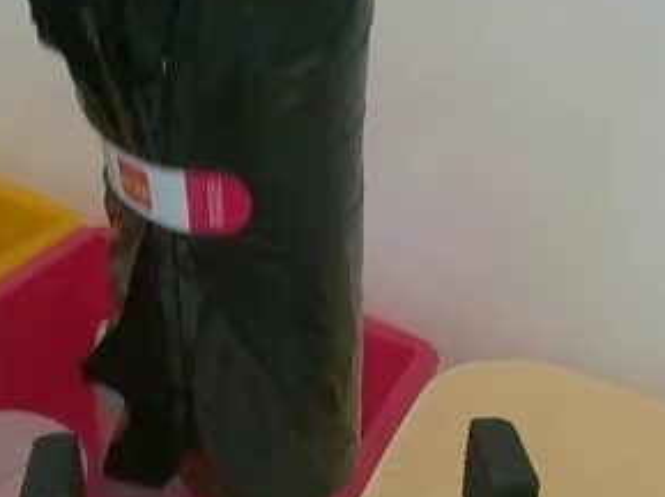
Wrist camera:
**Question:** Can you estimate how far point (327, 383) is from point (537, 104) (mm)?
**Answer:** 249mm

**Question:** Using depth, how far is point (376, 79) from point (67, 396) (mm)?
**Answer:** 205mm

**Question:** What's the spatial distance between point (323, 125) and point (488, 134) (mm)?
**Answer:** 271mm

